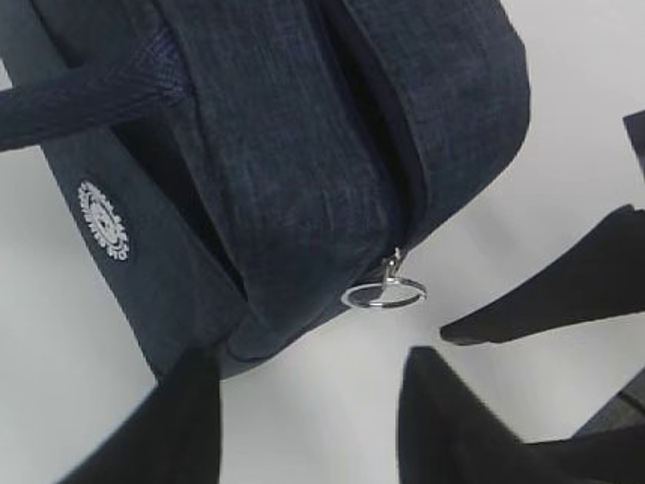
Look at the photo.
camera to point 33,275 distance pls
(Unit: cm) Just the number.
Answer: 33.1
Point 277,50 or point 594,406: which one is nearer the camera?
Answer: point 277,50
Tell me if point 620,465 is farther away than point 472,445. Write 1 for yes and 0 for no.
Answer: 1
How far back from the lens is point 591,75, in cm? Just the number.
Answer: 43.9
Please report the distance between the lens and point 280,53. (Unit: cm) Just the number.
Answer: 15.6
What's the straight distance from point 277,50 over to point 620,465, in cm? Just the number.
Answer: 17.0
